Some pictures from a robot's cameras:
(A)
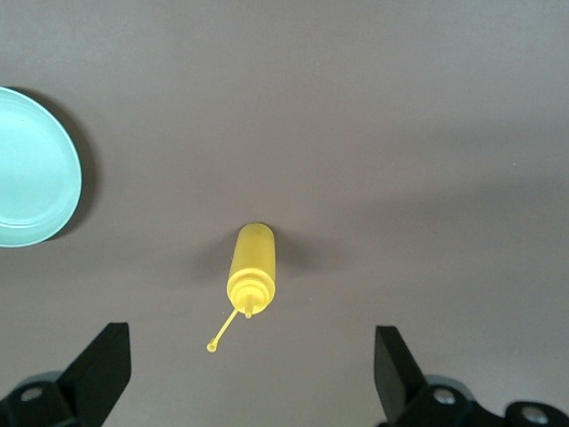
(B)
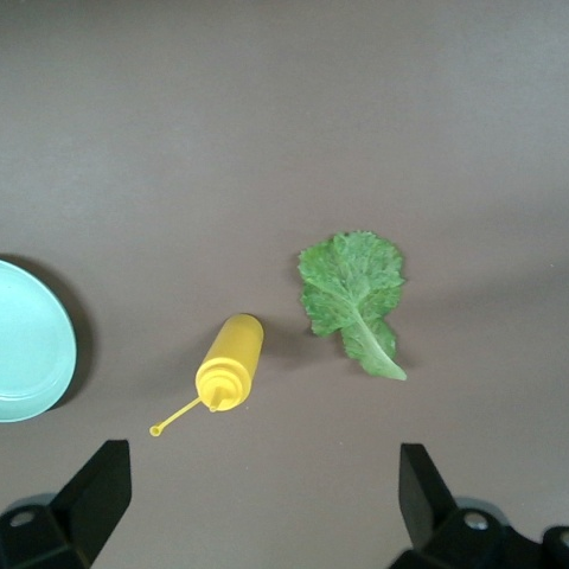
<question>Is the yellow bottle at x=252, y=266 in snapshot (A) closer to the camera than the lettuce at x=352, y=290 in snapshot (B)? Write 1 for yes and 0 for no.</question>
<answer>1</answer>
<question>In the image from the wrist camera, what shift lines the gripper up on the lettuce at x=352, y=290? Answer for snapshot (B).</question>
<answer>Right: 7.1cm, then up: 1.7cm.</answer>
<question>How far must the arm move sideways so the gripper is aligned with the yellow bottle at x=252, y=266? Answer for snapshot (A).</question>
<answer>Left: 1.8cm.</answer>
